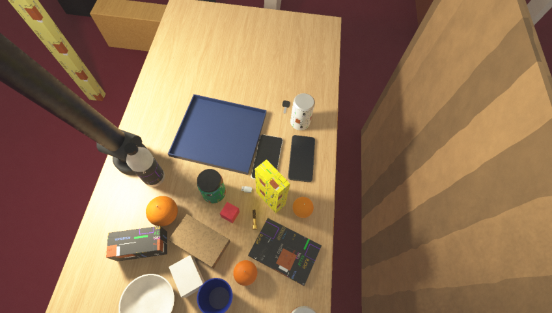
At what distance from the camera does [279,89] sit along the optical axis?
1.124m

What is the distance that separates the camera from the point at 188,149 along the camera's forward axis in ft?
3.285

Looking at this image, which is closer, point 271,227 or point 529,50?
point 529,50

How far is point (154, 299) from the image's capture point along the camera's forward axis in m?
0.808

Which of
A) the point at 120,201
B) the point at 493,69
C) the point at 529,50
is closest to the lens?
the point at 529,50

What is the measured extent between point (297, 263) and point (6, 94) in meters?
2.309

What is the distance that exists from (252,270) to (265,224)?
138mm

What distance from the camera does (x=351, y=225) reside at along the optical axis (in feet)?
5.842

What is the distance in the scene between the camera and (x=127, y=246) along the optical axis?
0.798 meters

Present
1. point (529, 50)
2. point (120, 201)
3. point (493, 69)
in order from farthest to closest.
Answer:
point (120, 201) > point (493, 69) > point (529, 50)

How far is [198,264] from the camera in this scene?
2.800 feet

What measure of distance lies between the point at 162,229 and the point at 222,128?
1.215 ft

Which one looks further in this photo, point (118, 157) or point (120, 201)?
point (120, 201)

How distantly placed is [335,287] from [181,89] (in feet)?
4.068

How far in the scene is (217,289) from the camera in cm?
82.5

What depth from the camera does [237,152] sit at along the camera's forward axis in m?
1.002

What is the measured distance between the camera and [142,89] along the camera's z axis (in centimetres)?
109.9

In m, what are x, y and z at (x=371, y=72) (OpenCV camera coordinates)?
(0.694, -0.613, 2.280)

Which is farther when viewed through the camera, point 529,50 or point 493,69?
point 493,69

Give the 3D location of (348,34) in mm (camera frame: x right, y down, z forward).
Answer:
(564, -943, 2435)

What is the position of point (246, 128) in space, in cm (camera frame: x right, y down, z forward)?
(-9.9, -9.4, 104.4)

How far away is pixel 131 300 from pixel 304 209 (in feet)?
1.657

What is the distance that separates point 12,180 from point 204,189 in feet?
5.425
